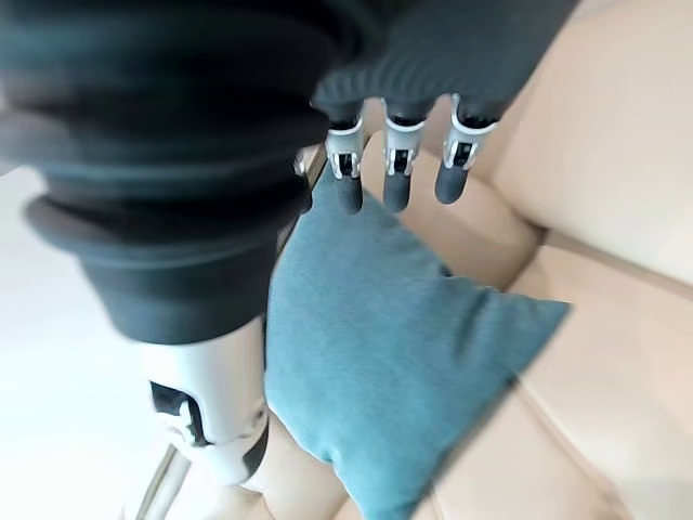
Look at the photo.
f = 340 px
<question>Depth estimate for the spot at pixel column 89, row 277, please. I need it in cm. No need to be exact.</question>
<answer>Depth: 7 cm.</answer>
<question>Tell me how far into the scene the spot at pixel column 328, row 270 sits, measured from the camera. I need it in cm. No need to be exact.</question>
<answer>Somewhere near 46 cm.</answer>
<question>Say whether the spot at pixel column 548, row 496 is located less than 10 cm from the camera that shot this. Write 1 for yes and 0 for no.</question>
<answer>0</answer>
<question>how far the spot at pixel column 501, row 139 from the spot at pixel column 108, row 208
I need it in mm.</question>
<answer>Roughly 550 mm.</answer>
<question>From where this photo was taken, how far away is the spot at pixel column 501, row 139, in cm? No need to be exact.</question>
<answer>Somewhere near 49 cm.</answer>
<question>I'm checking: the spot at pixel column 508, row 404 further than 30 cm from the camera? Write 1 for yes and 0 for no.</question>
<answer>1</answer>
